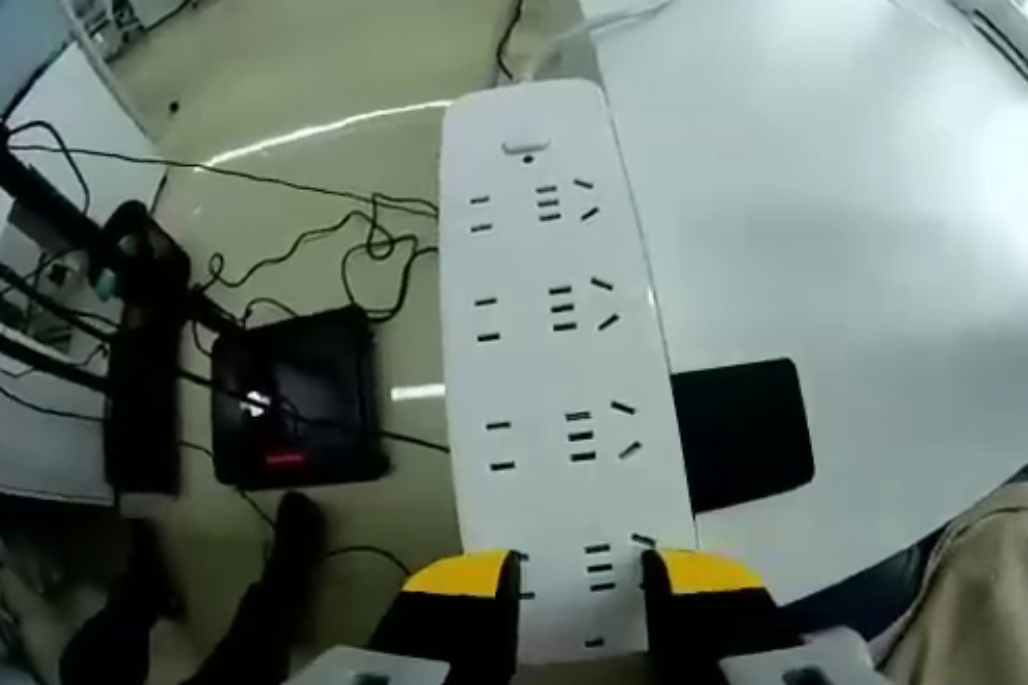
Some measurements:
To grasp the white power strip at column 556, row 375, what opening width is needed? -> Around 7.1 centimetres across.
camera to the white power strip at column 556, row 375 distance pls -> It's 13.8 centimetres away.
